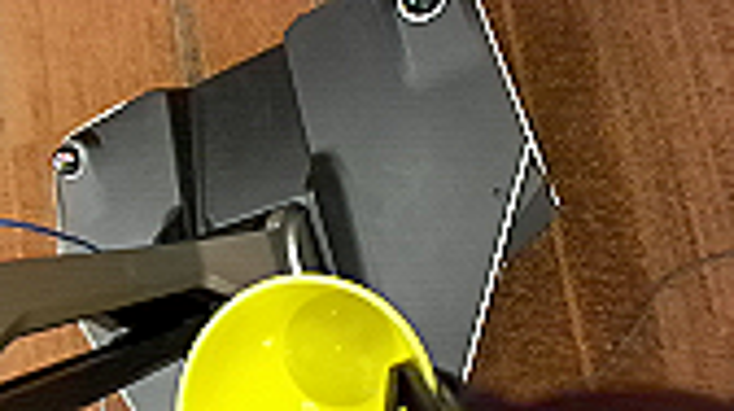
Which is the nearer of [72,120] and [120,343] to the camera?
[120,343]

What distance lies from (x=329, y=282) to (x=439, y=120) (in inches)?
13.16

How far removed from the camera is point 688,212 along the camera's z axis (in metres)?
0.590

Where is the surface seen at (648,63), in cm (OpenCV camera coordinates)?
(43.8, -22.0, 61.0)

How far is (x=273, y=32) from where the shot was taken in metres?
0.817

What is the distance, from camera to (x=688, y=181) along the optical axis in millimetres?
592

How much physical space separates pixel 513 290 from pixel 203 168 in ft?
1.697

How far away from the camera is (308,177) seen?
479 millimetres

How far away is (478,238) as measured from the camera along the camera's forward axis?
0.413 metres

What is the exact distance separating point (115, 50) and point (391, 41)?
0.805m

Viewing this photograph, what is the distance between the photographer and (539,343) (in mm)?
636

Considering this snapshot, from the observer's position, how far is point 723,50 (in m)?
0.586

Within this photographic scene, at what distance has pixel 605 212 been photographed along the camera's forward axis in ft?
2.033

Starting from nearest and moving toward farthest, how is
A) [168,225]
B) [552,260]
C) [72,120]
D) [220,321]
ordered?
[220,321], [168,225], [552,260], [72,120]

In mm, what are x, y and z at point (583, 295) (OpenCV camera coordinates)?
(343, 142, 623)

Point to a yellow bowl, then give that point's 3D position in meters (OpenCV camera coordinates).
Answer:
[299,351], at (-0.029, 0.064, 0.172)

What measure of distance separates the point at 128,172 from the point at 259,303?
51.3cm

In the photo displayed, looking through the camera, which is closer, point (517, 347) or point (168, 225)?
point (168, 225)
